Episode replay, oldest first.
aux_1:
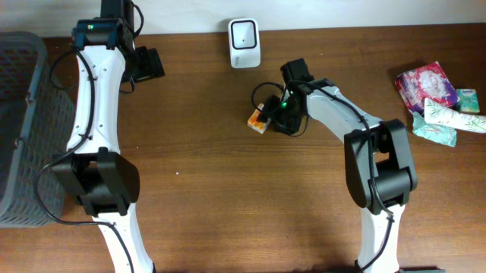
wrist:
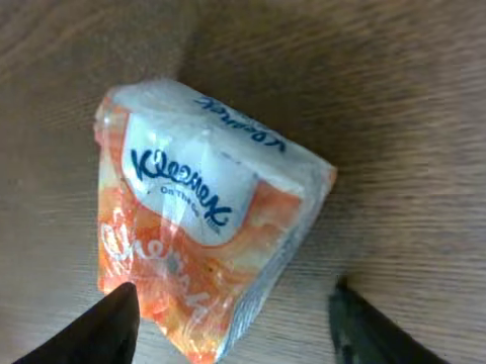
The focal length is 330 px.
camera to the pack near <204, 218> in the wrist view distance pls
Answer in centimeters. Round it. 7 centimeters
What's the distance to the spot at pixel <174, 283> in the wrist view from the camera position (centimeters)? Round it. 8 centimeters
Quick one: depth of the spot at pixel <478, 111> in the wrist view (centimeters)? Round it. 7 centimeters
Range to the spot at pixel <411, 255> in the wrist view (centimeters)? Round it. 8 centimeters
